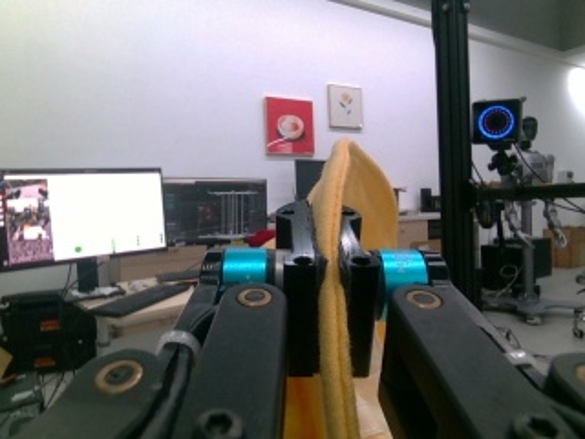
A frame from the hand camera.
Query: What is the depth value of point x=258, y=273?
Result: 3.4 in
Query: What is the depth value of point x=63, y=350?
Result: 92.8 in
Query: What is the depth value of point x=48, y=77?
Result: 105.0 in
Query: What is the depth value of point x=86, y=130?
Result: 109.8 in
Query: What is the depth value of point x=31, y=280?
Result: 103.1 in
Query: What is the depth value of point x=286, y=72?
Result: 142.2 in
